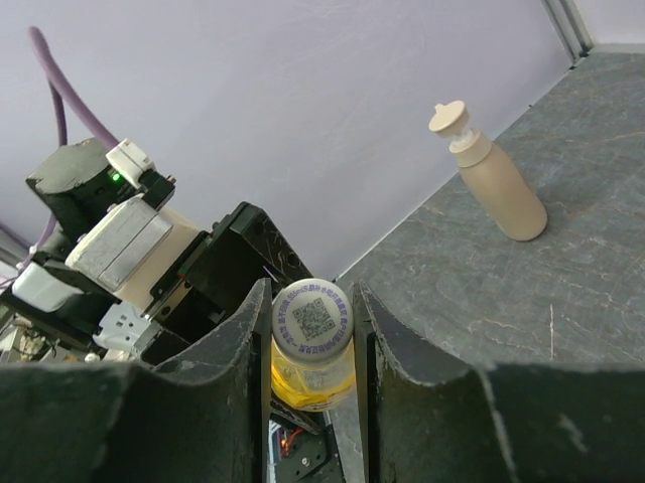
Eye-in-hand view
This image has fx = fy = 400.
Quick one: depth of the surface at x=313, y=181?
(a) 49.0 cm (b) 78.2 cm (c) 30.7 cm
b

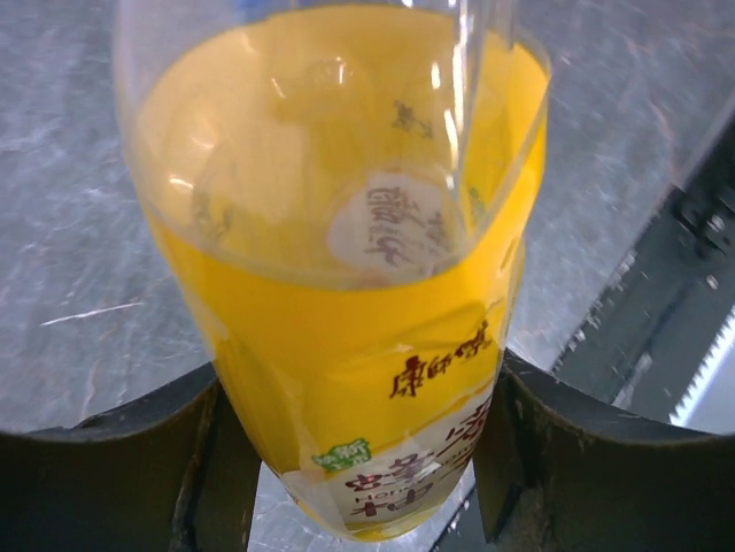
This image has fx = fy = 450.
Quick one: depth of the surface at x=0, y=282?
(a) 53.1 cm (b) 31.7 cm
b

